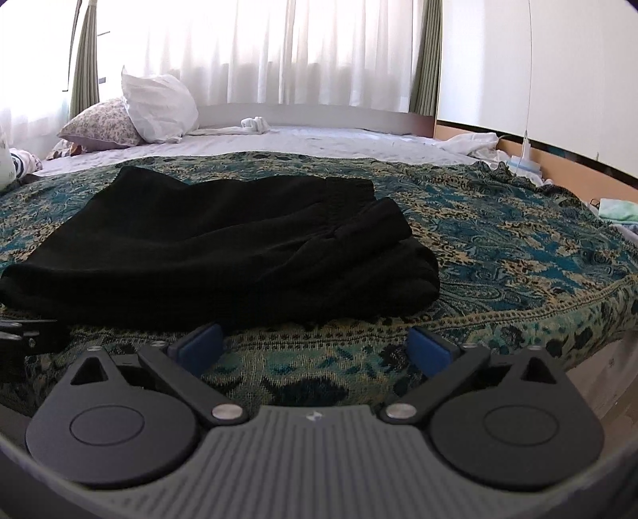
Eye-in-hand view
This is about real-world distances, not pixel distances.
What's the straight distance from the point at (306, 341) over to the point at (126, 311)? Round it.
11cm

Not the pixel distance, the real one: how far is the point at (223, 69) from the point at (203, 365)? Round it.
181cm

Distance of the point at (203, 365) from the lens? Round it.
11cm

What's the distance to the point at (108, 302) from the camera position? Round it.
14cm

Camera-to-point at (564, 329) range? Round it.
16cm

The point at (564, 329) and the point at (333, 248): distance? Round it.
18cm

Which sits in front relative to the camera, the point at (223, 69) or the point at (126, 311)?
The point at (126, 311)

